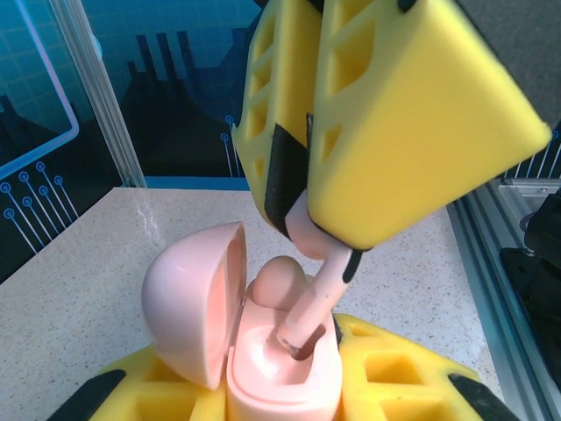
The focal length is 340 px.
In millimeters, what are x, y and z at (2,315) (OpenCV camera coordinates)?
(-401, 152, 487)

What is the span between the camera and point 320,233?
0.215 ft

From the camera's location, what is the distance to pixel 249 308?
80 mm

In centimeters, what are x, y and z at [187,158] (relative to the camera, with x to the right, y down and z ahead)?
(-21.4, -11.9, 78.4)

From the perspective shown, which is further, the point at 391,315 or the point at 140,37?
the point at 140,37

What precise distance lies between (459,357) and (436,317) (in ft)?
0.175

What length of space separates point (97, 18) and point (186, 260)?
2.507ft

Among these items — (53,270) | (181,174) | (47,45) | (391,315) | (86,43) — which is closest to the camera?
(391,315)

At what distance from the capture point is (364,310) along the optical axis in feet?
1.415

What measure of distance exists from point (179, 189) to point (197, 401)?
716 mm

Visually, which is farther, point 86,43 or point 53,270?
point 86,43

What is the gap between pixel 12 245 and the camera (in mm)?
567

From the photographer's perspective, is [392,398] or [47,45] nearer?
[392,398]

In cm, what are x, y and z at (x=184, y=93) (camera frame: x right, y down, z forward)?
(-19.6, -23.8, 69.6)

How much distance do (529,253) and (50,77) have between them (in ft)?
2.764

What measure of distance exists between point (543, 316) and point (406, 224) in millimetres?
449

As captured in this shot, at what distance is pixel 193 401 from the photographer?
0.063 metres

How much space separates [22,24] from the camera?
1.865 feet

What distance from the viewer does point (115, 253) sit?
22.94 inches

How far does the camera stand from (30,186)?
59.4 cm

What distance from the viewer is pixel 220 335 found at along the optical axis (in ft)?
0.219

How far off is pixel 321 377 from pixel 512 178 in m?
0.723

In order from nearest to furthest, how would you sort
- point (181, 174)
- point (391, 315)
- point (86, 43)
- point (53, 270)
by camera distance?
point (391, 315)
point (53, 270)
point (86, 43)
point (181, 174)
